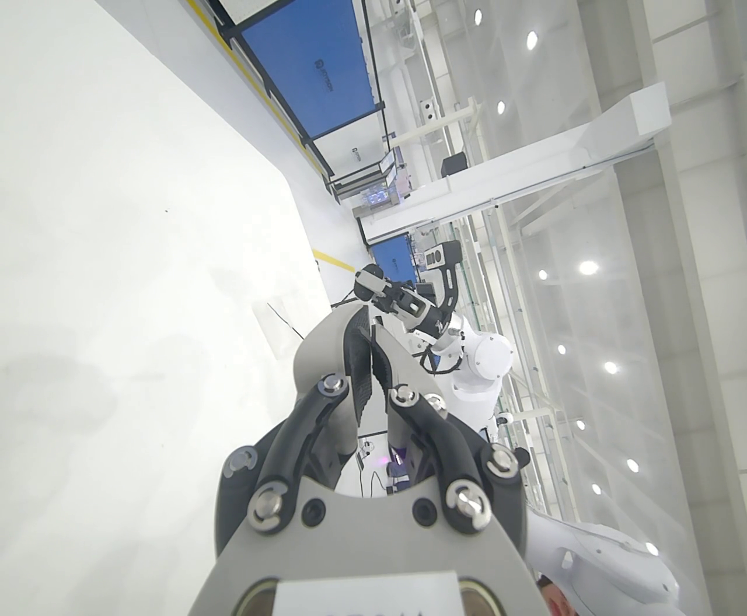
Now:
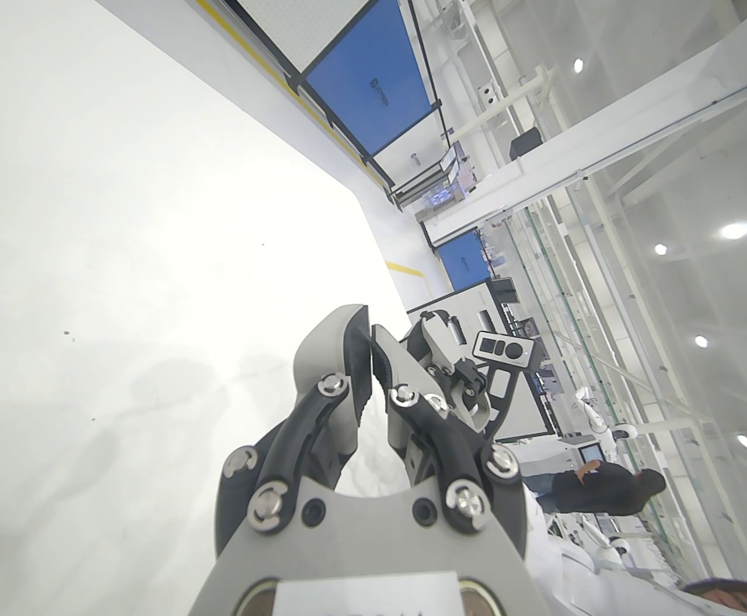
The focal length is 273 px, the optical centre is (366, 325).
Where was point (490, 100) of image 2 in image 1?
[429, 116]
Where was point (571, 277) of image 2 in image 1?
[479, 289]
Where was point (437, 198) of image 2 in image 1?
[375, 197]
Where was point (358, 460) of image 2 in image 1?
hidden
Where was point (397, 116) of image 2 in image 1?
[341, 106]
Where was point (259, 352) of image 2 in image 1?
[156, 325]
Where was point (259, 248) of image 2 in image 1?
[167, 216]
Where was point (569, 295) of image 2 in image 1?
[477, 304]
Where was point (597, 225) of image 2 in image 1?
[501, 248]
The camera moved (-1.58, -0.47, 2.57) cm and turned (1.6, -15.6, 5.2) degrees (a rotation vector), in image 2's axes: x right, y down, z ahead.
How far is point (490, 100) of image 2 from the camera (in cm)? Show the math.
In image 1: (429, 116)
Lens distortion: too large to triangulate
Estimated depth ≈ 348.3 cm
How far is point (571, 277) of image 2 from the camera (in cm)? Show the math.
In image 1: (479, 289)
Lens distortion: small
Corrected for the turn = (479, 289) rotated by (-1.6, 15.6, -5.2) degrees = (575, 276)
Parallax in x = 575 - 571 = 4 px, too small to triangulate
Estimated depth ≈ 408.1 cm
